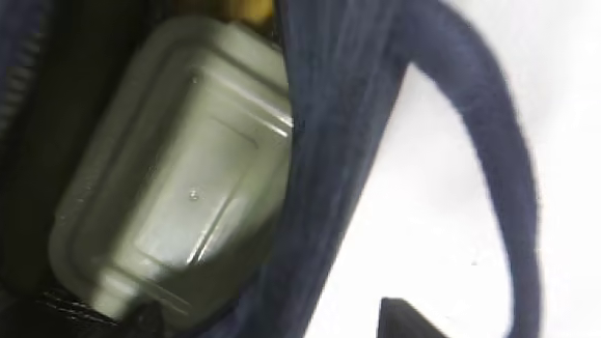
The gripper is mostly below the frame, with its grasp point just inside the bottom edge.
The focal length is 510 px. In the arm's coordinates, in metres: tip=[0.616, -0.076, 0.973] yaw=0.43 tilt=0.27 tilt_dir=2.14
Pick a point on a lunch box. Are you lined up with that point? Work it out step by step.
Lunch box: pixel (180, 176)
Going straight down, the gripper lands at: (274, 243)
Offset right in the picture ~ -0.043 m
Offset up in the picture ~ 0.032 m
Picture right, in the arm's axes = (cos(yaw), sin(yaw)) = (cos(0.43), sin(0.43)) = (0.909, 0.417)
Picture up, in the arm's axes = (-sin(yaw), cos(yaw)) = (-0.417, 0.909)
Move = offset right * picture right + offset up * picture up = -0.043 * (0.909, 0.417) + 0.032 * (-0.417, 0.909) = (-0.052, 0.011) m
Target = tip + move = (0.616, -0.076) + (-0.052, 0.011) = (0.564, -0.065) m
Distance to move = sqrt((-0.052)**2 + 0.011**2) = 0.053 m
Lined up (within 0.02 m)? 0.053 >= 0.02, so no
